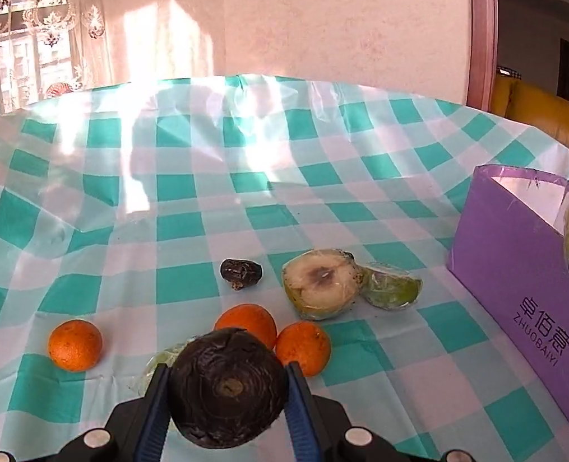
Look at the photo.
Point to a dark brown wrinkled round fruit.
(229, 396)
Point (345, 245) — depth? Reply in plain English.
Point (345, 245) lies at roughly 39 centimetres from the camera.
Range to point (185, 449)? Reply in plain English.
From where the picture was taken, point (185, 449) is about 17 centimetres away.
